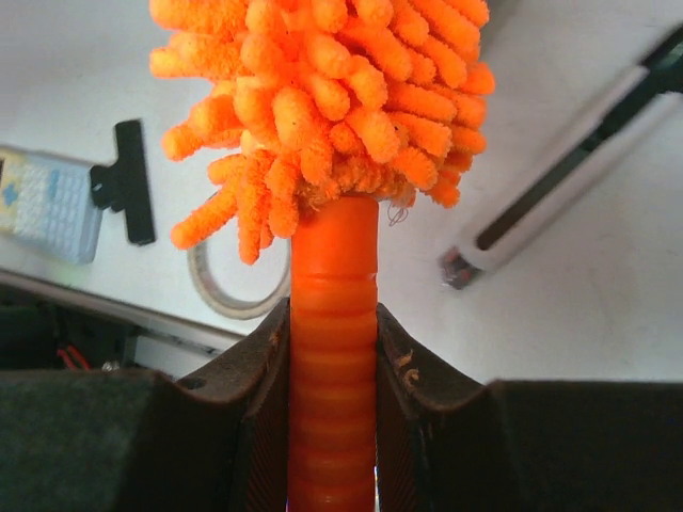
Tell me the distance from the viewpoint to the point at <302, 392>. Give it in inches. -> 4.3 in
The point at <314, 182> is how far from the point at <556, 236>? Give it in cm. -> 16.7 cm
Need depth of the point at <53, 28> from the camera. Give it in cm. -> 38.5 cm
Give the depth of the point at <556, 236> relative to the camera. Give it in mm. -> 219 mm
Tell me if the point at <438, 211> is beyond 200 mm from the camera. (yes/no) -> Yes
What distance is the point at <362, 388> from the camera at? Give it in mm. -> 111 mm
